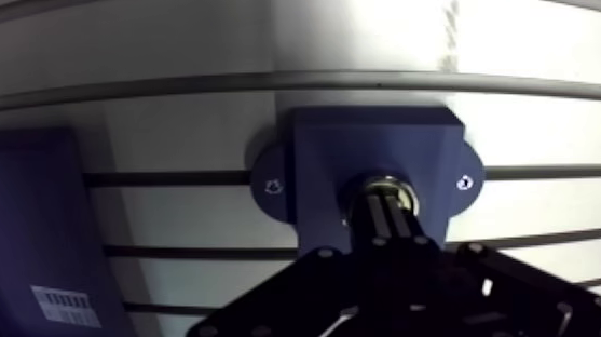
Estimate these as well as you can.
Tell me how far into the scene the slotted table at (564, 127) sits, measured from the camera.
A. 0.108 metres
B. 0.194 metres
B
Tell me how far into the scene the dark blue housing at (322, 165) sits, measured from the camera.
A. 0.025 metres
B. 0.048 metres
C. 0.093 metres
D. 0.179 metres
D
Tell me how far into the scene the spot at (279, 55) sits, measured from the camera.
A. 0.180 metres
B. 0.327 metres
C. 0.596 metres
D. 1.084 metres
A
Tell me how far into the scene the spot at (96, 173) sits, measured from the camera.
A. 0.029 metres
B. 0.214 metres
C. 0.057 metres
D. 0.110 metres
B
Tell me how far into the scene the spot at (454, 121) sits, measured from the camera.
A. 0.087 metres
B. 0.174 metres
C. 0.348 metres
B
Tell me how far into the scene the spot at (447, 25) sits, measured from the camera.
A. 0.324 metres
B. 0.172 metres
B
